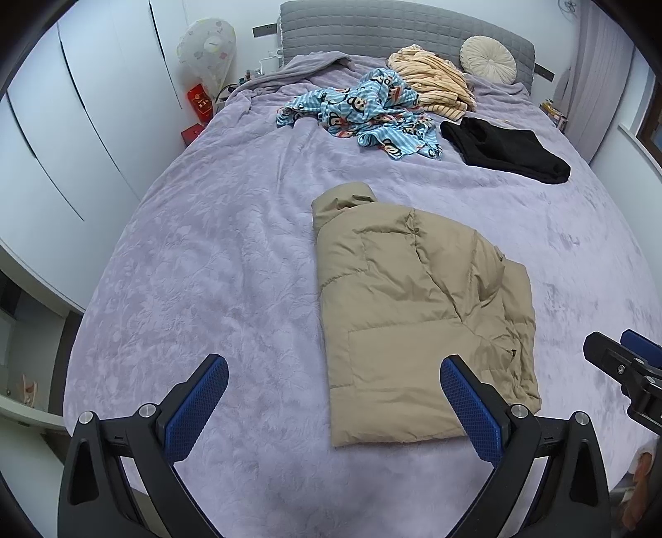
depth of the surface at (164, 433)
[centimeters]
5.7
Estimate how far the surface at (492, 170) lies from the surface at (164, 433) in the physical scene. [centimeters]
77.0
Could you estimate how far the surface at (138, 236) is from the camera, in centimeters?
47.1
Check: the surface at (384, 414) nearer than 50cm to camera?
Yes
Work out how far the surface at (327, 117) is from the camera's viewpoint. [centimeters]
62.1
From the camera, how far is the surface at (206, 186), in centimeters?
53.8
